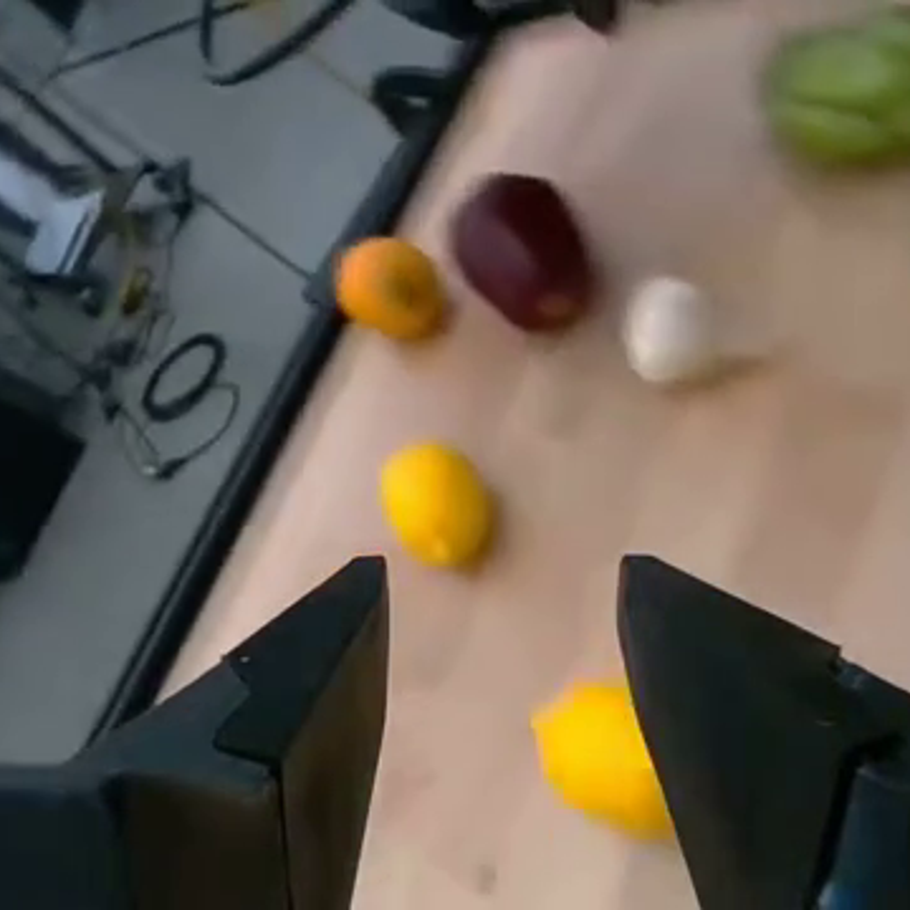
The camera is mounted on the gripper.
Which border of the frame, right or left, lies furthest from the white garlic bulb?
left
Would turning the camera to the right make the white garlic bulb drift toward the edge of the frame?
no
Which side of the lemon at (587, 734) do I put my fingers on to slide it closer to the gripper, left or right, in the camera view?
right
